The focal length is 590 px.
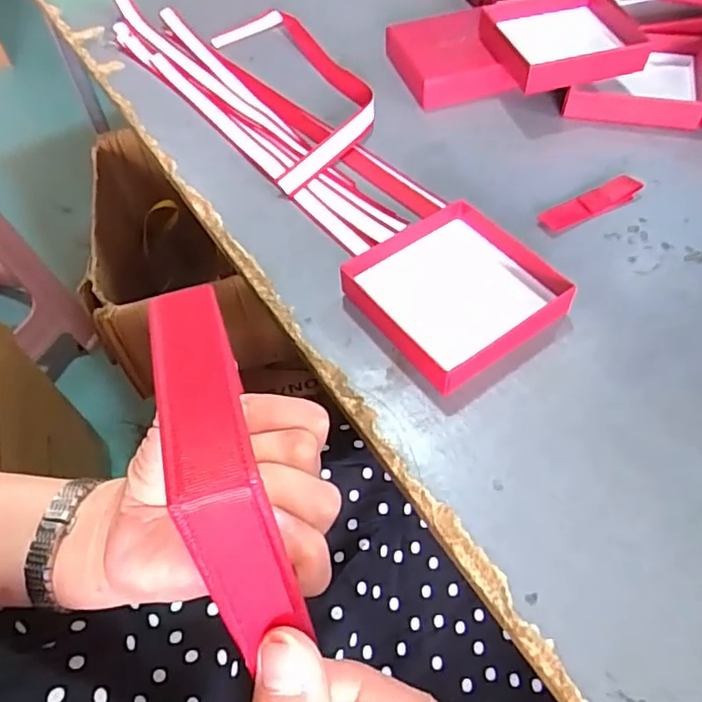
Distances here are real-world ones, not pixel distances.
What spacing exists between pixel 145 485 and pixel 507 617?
158 millimetres

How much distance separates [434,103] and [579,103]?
0.346 feet

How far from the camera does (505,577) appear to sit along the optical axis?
24.7cm

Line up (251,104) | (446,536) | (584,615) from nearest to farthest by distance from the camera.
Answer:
(584,615) → (446,536) → (251,104)

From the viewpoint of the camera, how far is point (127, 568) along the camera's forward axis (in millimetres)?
233

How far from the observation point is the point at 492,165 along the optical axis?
0.404 m

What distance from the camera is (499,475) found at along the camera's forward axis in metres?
0.274

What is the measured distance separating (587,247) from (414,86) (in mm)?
191

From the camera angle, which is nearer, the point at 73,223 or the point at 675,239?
the point at 675,239

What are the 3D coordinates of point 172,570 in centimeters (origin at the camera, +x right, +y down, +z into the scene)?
(-6.9, 8.5, 22.7)

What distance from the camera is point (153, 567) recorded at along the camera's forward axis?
0.229 metres

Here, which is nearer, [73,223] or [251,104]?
[251,104]

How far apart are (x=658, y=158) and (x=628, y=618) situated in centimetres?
30.6

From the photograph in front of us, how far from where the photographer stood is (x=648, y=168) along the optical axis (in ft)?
1.287

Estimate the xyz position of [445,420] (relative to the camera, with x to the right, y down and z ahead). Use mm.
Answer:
(47, 34, 292)

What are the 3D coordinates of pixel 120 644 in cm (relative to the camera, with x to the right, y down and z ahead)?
(-11.9, 15.1, 30.3)

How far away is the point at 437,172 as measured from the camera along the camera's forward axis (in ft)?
1.332

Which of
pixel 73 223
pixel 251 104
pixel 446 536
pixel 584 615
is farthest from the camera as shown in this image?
pixel 73 223

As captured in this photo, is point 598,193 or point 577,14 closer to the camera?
point 598,193

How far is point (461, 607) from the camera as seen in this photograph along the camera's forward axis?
1.414 feet

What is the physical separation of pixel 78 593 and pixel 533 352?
0.803 feet

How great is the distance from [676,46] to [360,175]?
27.2 cm

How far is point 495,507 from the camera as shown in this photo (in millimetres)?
265
